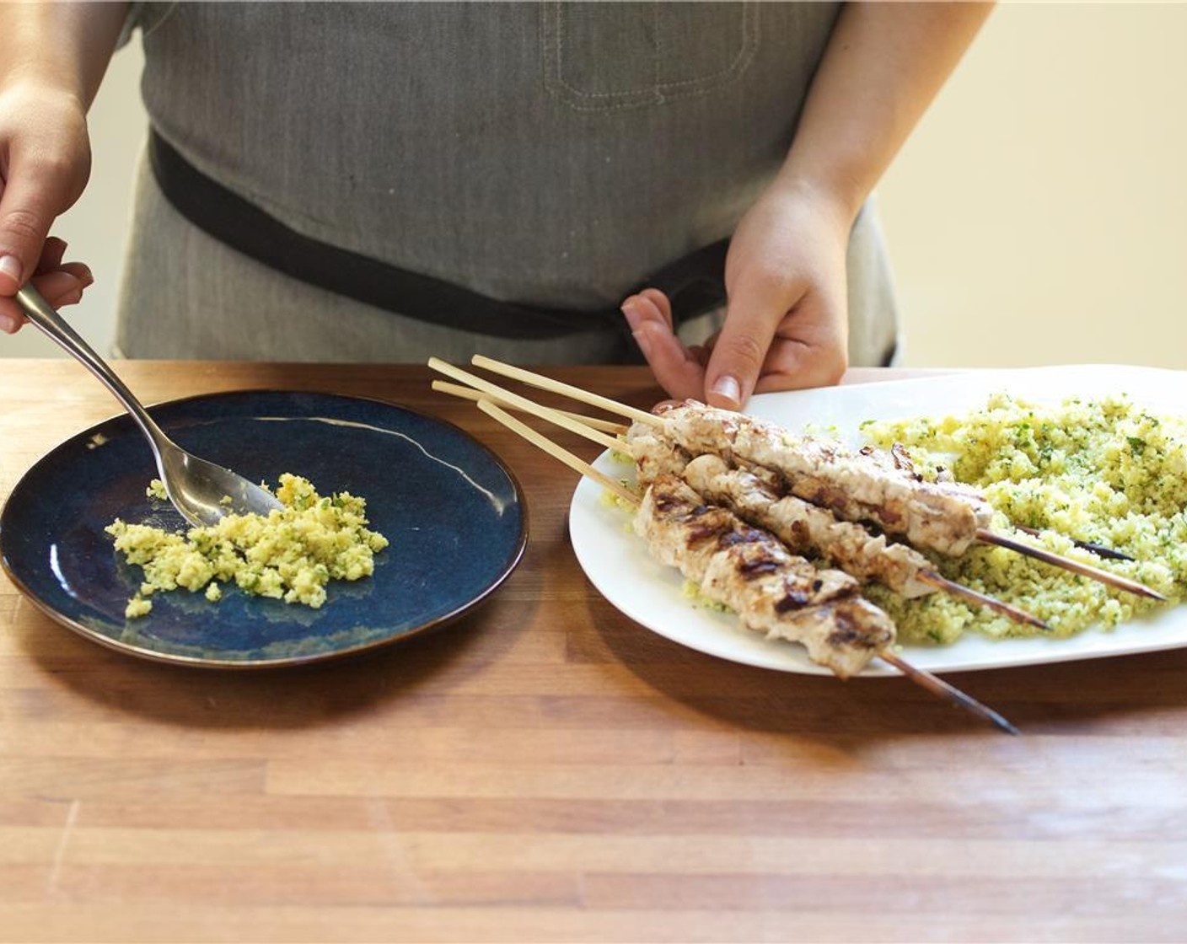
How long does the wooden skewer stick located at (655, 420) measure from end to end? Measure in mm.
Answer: approx. 303 mm
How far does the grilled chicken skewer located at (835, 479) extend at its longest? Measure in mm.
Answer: approx. 297 mm
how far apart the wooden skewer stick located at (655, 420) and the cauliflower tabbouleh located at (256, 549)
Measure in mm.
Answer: approx. 180 mm
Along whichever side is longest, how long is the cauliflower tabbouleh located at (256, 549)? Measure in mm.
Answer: approx. 103 mm
